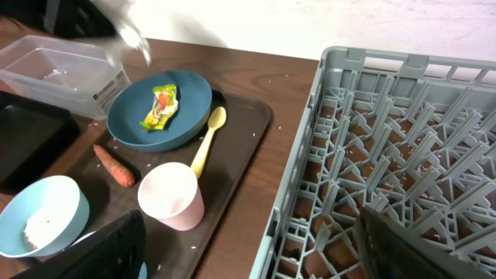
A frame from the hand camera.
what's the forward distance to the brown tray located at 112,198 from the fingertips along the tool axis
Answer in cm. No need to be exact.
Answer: 26 centimeters
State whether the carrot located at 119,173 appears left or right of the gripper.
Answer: left
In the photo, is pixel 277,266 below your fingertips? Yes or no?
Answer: yes
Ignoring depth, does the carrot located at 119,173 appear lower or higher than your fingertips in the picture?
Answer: higher
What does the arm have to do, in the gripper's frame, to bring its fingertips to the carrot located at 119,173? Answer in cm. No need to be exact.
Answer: 21 centimeters left, 15 centimeters down and 28 centimeters forward
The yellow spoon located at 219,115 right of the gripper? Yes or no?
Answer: no
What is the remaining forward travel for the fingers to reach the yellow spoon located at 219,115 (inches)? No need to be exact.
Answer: 15 inches
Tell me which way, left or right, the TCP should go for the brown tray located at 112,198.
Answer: left
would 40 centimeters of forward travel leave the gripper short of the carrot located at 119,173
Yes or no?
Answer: no
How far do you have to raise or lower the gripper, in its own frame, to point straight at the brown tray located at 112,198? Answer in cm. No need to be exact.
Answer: 19 centimeters down
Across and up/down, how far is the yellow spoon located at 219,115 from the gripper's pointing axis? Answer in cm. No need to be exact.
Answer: 5 centimeters left and 9 centimeters down
